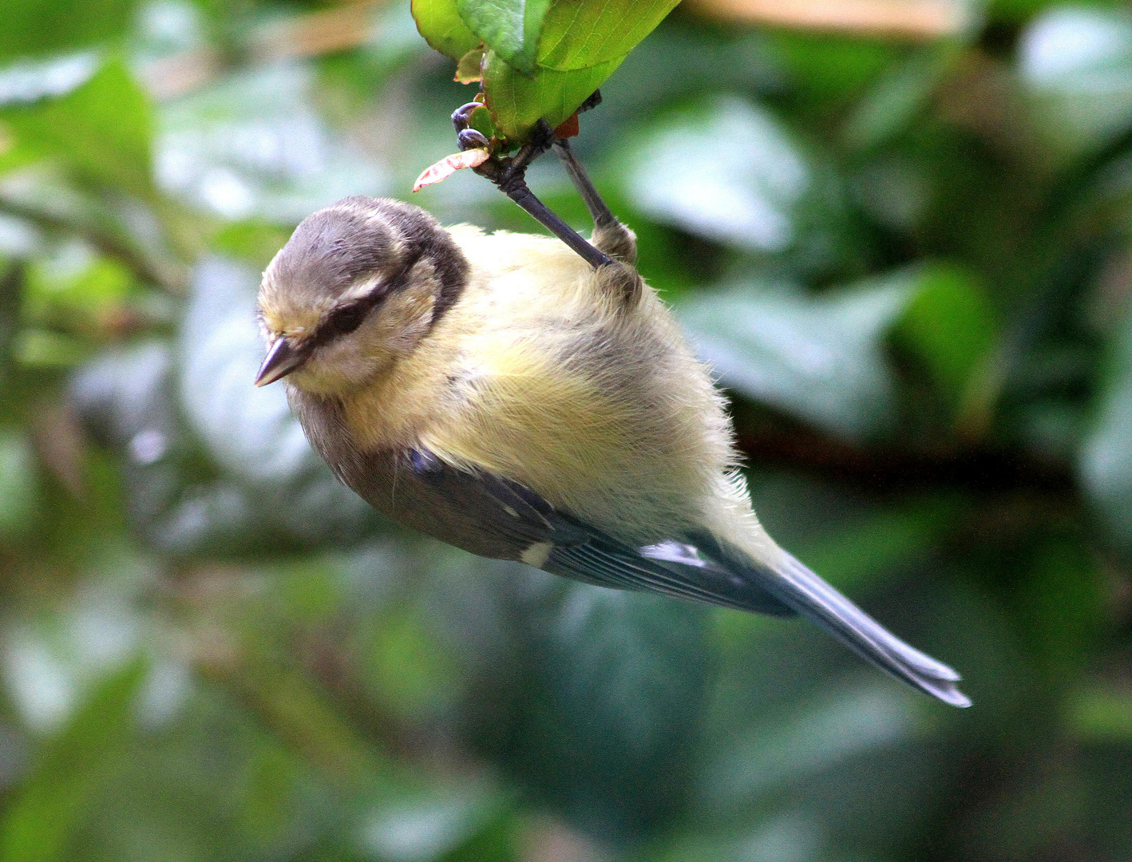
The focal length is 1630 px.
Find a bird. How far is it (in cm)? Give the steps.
Position in the image: (532, 413)
Edges: (283, 249), (968, 701)
Apparent size = sqrt((968 - 283)^2 + (701 - 249)^2) = 821 px
Physical size ≈ 10.8 cm
Distance from the camera = focal length * physical size / apparent size = 1630 * 10.8 / 821 = 21.4 cm
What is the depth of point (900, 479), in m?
0.292
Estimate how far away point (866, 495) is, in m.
0.296
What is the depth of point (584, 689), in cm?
25.5
